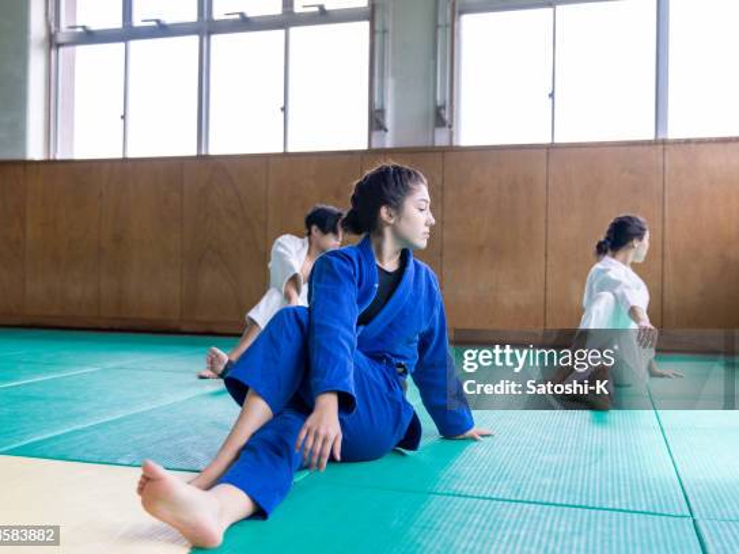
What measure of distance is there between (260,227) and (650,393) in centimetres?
434

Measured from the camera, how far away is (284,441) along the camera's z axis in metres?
1.71

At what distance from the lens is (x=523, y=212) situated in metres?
6.37

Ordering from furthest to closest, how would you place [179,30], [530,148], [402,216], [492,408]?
1. [179,30]
2. [530,148]
3. [492,408]
4. [402,216]

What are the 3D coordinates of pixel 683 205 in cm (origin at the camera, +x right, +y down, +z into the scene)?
(268, -61, 601)

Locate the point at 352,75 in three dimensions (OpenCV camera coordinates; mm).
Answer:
(-173, -2063, 7235)

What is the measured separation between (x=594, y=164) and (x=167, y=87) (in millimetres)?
4660

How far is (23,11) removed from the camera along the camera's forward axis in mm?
7949

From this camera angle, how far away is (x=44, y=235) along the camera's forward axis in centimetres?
784

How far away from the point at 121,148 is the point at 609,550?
7555 millimetres

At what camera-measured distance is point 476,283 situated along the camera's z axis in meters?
6.50

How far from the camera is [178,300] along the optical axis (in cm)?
729

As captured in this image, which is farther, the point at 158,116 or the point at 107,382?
the point at 158,116

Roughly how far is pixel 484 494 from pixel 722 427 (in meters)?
1.51

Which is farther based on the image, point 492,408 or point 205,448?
point 492,408

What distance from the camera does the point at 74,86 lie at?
8263 mm

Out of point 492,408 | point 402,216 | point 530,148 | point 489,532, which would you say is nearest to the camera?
point 489,532

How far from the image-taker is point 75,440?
2.52 metres

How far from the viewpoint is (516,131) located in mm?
6862

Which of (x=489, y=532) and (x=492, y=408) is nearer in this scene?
(x=489, y=532)

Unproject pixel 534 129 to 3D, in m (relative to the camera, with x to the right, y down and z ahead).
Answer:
(1.59, -1.42, 6.81)

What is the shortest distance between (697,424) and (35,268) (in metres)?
7.09

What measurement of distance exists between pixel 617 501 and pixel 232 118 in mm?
6588
